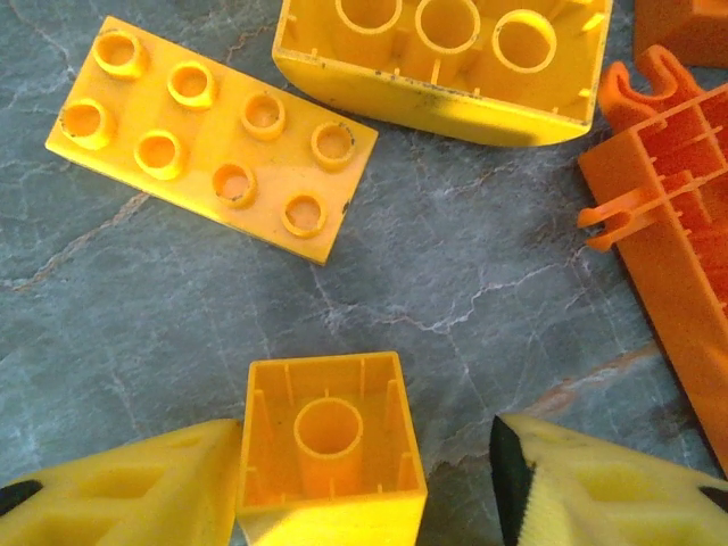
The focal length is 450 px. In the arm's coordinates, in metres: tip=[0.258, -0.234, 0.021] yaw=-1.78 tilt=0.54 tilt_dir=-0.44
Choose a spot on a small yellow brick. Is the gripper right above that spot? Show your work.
Small yellow brick: at (328, 433)
Spot straight below the gripper: (364, 439)
Error right in the image ≈ -0.007 m
Error up in the image ≈ 0.001 m
Image right, in the arm's axes = (cos(yaw), sin(yaw)) = (cos(-1.78), sin(-1.78)) = (-0.208, -0.978)
Image up, in the arm's axes = (-sin(yaw), cos(yaw)) = (0.978, -0.208)
Move = error right * image right + error up * image up = -0.007 * (-0.208, -0.978) + 0.001 * (0.978, -0.208) = (0.002, 0.007) m
Target = tip + move = (0.258, -0.234) + (0.002, 0.007) = (0.260, -0.227) m
Length of the move = sqrt(0.002^2 + 0.007^2) = 0.007 m
Lined up (within 0.02 m)? 0.007 < 0.02, so yes
